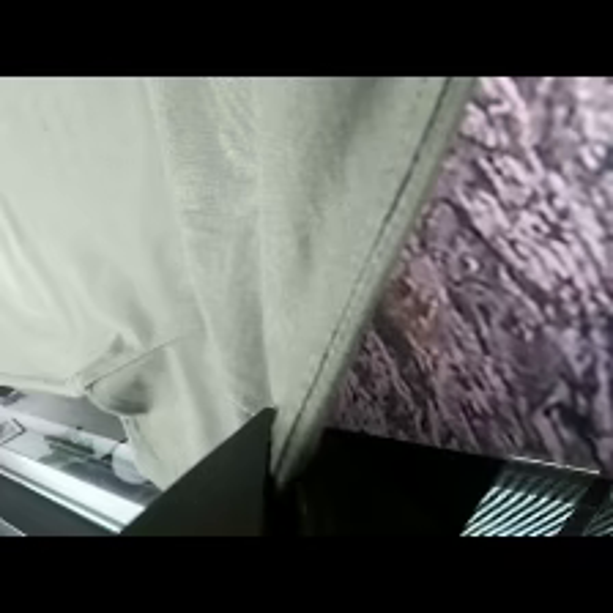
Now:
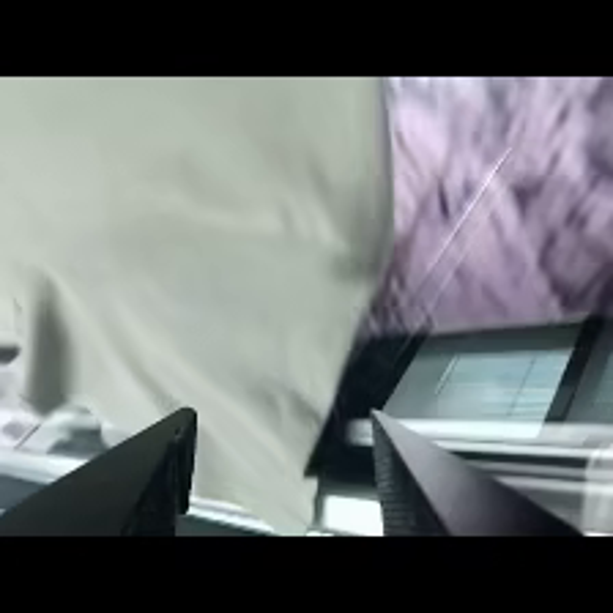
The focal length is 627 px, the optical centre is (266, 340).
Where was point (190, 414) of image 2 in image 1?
on the gripper
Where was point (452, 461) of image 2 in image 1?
on the gripper
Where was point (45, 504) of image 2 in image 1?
on the gripper
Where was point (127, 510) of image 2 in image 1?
on the gripper
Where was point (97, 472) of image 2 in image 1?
on the gripper
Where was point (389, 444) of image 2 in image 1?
on the gripper
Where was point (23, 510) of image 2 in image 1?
on the gripper
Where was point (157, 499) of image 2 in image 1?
on the gripper
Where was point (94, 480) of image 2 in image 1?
on the gripper
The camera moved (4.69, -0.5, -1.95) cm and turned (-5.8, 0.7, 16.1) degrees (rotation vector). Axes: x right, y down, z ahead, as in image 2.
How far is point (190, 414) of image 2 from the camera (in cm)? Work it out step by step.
Match in image 1: it moves with the camera, so can't triangulate
Depth ≈ 16.0 cm
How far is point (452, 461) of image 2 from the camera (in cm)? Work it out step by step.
Match in image 1: it moves with the camera, so can't triangulate
Depth ≈ 13.0 cm
